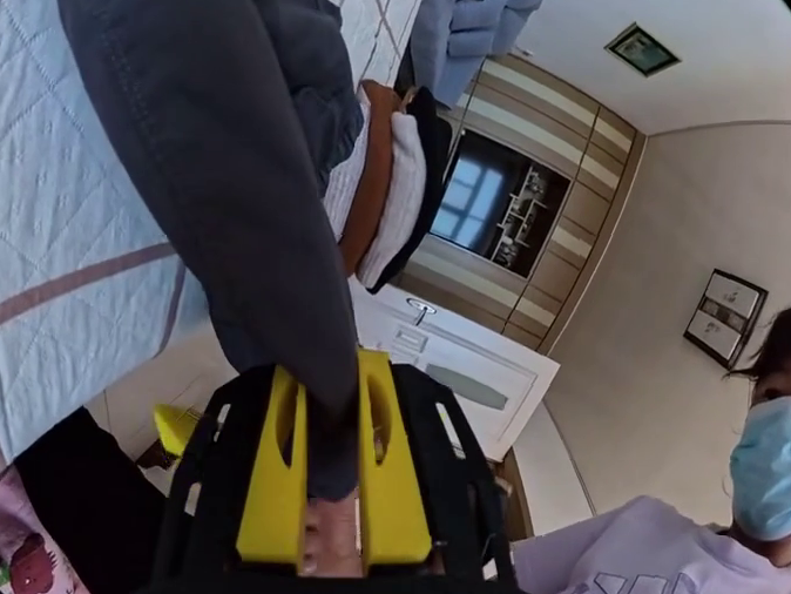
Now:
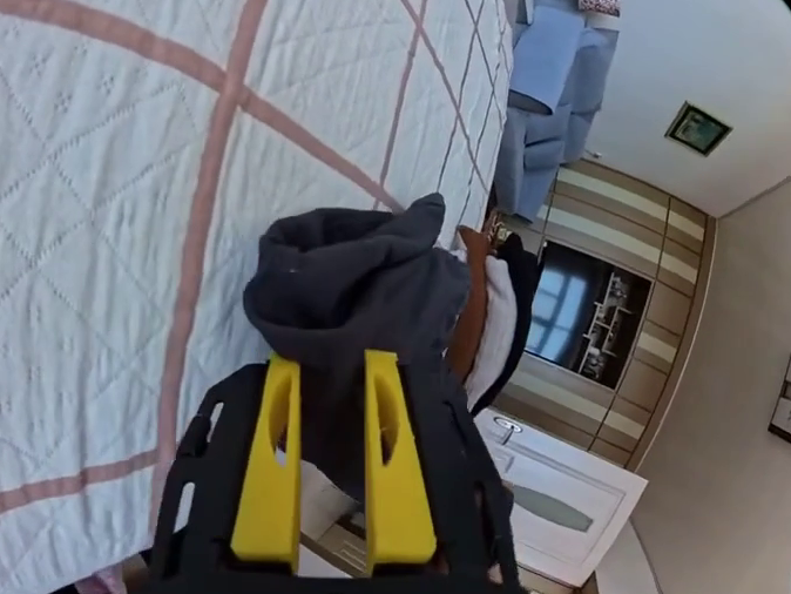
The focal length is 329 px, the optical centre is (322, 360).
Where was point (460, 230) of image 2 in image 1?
[364, 84]
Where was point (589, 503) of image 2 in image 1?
[504, 382]
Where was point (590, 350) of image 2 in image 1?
[504, 239]
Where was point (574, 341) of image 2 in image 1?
[488, 230]
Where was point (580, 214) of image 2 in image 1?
[503, 107]
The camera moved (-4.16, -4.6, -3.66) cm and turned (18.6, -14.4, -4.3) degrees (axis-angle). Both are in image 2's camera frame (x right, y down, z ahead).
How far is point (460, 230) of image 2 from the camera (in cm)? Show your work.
In image 1: (364, 84)
Lens distortion: too large to triangulate
Depth by eye ≈ 49.0 cm
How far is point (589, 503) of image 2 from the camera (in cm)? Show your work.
In image 1: (504, 382)
Lens distortion: too large to triangulate
Depth by eye ≈ 150.9 cm
